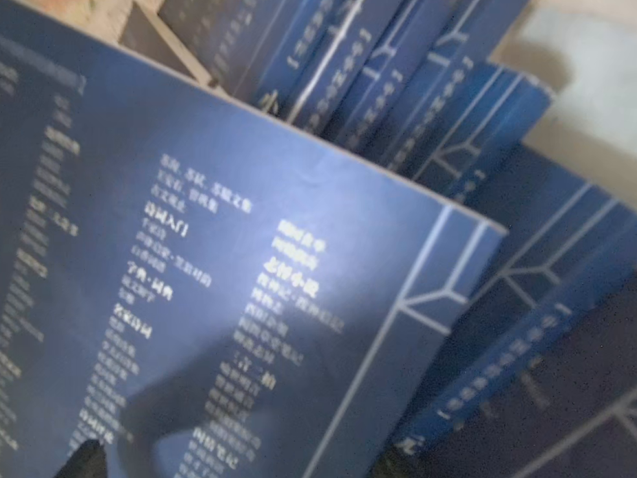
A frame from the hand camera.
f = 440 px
The scene depth at the point at x=146, y=195 is 8cm.
The point at x=595, y=245 is at a depth of 9cm.
The vector from the point at x=146, y=195 to the point at x=4, y=232 has a length of 4cm.
